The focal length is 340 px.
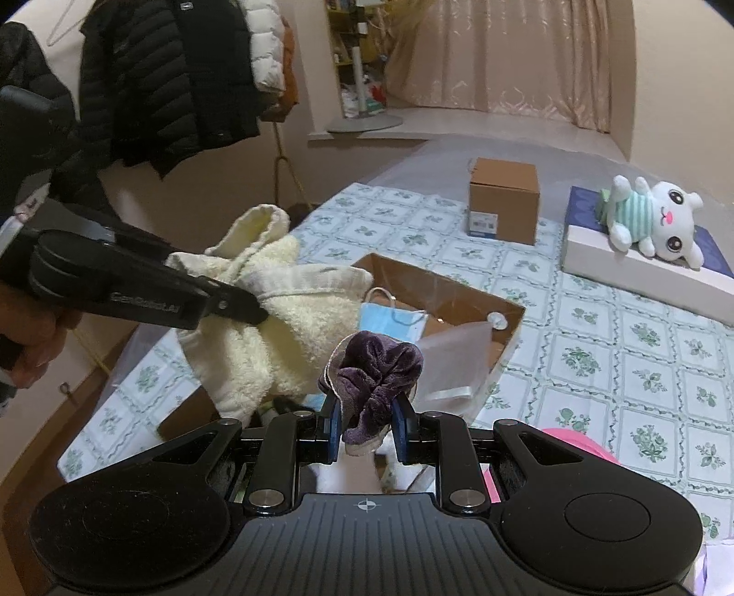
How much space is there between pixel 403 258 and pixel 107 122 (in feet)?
3.554

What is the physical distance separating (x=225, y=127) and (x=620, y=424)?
3.390ft

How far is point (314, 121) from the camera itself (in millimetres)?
1522

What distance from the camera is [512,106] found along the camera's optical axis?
5.184 feet

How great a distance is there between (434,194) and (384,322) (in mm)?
426

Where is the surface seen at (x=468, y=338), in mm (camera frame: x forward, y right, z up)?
(340, 104, -21)

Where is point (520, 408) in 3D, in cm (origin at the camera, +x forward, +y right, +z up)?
(32.1, 15.9, -9.5)

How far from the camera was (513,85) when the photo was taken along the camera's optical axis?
149.5 cm

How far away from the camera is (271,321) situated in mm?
194

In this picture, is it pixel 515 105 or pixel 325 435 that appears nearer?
pixel 325 435

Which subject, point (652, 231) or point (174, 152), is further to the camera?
point (174, 152)

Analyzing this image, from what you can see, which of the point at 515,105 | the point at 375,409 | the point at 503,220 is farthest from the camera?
the point at 515,105

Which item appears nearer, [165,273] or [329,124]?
[165,273]

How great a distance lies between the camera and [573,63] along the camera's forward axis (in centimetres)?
120.3

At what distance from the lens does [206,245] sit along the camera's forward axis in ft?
4.654

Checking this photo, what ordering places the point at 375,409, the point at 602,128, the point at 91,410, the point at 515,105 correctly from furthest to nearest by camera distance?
the point at 515,105 → the point at 602,128 → the point at 91,410 → the point at 375,409

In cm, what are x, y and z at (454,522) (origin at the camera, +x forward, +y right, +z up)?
(5.0, 1.5, -3.5)

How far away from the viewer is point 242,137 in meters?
0.840

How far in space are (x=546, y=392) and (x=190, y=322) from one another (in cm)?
34.2

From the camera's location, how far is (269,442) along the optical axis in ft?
0.257

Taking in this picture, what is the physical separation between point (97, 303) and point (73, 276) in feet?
0.053

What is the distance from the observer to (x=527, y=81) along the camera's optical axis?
144.1 cm

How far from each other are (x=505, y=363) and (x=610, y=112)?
72.15 inches
